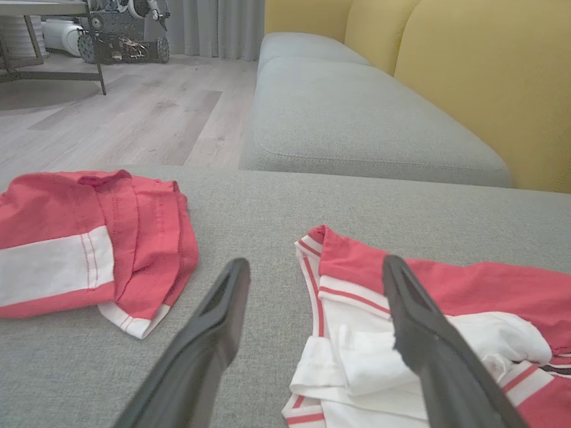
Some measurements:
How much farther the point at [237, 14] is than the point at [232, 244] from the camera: 306.2 cm.
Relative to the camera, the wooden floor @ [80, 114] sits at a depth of 174.9 cm.
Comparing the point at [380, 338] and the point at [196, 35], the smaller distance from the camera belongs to the point at [380, 338].
